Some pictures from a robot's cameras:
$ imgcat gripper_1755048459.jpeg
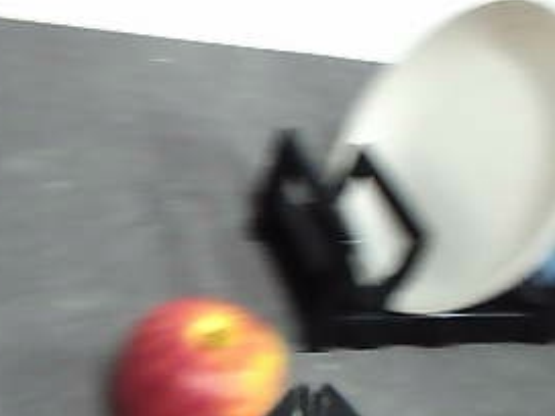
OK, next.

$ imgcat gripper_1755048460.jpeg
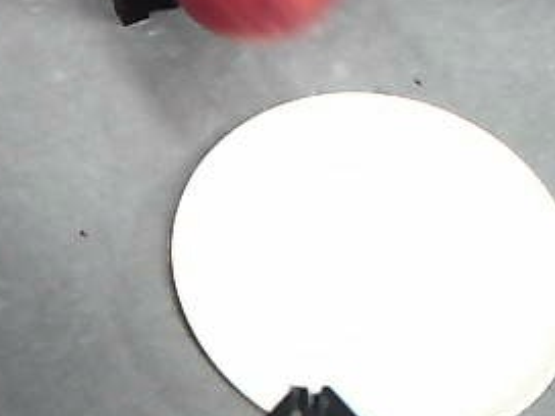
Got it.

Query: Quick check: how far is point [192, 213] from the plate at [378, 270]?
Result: about 9.9 cm
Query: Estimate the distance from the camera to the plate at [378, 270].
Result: about 46.8 cm
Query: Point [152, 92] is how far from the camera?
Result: about 52.8 cm
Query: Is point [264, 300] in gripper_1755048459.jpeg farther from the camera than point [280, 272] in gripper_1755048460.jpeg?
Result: yes
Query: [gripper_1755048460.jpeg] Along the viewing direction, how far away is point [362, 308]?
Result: about 45.6 cm
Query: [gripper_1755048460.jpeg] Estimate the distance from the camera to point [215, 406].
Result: about 42.7 cm
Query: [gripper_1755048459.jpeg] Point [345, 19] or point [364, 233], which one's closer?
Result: point [364, 233]
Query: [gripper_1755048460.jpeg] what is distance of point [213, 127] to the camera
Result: about 51.9 cm
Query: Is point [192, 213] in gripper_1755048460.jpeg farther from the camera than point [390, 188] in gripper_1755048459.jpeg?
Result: no
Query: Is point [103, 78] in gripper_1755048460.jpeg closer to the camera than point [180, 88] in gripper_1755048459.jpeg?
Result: yes
